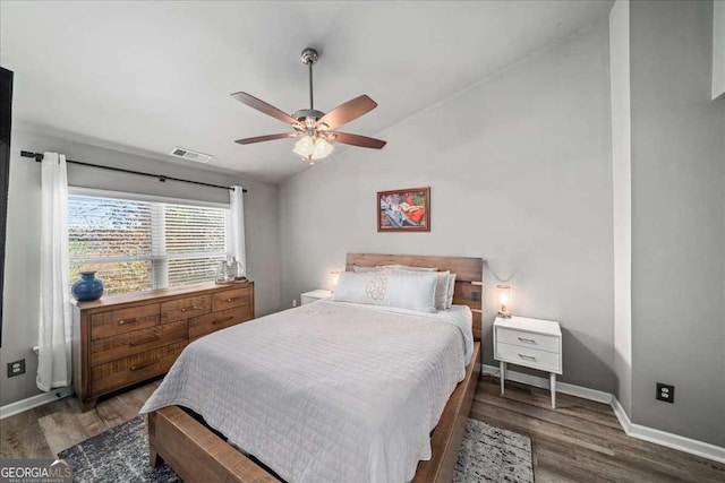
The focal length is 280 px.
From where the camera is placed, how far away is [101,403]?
93.4 inches

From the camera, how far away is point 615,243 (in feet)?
7.45

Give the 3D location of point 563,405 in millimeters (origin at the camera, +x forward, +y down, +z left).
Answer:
(2314, 1360, -1665)

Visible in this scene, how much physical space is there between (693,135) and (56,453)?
459 centimetres

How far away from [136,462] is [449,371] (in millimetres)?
2037

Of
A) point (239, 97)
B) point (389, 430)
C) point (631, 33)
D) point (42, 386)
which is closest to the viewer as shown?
point (389, 430)

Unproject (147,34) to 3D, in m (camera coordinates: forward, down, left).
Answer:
(1.73, -1.28, 1.32)

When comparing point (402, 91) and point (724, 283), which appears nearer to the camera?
point (724, 283)

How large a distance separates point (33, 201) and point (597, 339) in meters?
4.87

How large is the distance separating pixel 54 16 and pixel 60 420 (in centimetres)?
276

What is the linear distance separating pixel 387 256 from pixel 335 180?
1319 millimetres

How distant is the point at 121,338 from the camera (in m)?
2.46

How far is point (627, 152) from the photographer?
2002mm

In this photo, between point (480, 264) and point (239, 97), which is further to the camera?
point (480, 264)

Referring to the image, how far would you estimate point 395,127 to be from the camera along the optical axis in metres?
3.39

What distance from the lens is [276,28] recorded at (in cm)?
188

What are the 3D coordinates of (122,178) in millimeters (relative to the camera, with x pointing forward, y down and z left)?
(2846, -646, 2439)

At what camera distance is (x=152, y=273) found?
10.4ft

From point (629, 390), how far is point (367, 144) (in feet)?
8.60

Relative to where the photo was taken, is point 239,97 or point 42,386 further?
point 42,386

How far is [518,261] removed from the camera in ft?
8.89

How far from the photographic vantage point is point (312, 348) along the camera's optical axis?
5.58ft

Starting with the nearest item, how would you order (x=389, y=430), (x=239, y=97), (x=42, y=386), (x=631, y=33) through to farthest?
(x=389, y=430), (x=239, y=97), (x=631, y=33), (x=42, y=386)
